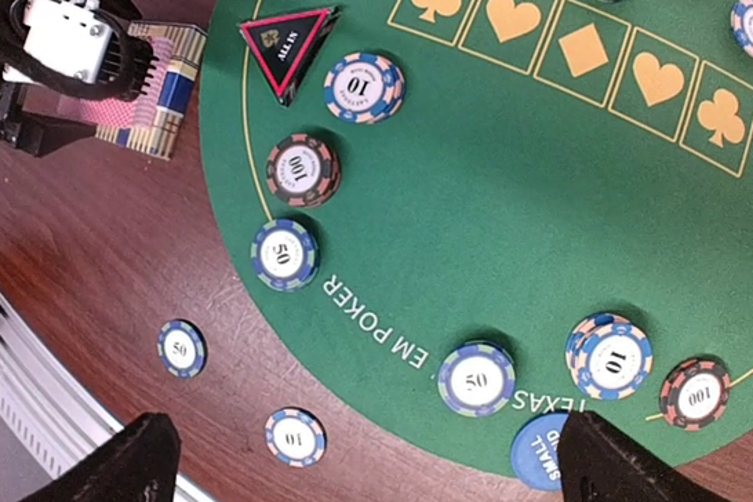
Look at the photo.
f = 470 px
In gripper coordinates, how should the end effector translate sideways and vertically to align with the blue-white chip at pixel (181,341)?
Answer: Left: 12.2 centimeters and down: 11.5 centimeters
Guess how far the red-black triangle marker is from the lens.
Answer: About 27.0 centimeters
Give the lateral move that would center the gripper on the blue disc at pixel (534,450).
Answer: Right: 9.2 centimeters
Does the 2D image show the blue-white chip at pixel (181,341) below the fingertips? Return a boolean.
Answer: False
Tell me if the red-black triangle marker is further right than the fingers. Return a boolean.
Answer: False
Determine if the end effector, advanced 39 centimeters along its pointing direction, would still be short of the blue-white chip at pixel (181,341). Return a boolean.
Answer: False
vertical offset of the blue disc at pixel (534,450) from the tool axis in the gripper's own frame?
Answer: Down: 12.5 centimeters
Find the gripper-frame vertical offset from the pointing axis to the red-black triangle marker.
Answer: Up: 6.5 centimeters
